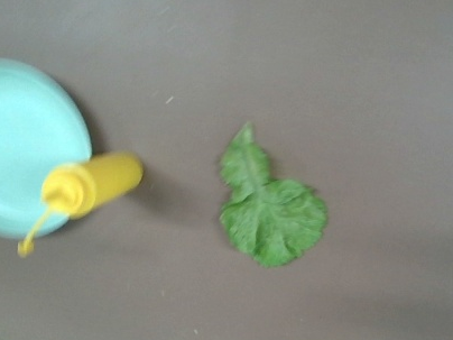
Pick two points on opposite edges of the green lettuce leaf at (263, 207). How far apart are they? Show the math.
Real size ≈ 14.5 cm
Opposite edges: (221, 162), (304, 250)
Apparent size = √((304 − 221)² + (250 − 162)²) = 121 px
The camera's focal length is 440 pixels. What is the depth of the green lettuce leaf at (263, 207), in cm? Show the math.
Distance = focal length × real size / apparent size = 440 × 14.5 / 121 = 52.7 cm
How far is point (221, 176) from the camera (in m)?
0.519
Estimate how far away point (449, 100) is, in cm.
47.8
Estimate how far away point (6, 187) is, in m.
0.537
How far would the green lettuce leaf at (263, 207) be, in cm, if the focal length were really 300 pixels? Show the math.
Distance = focal length × real size / apparent size = 300 × 14.5 / 121 = 36.0 cm
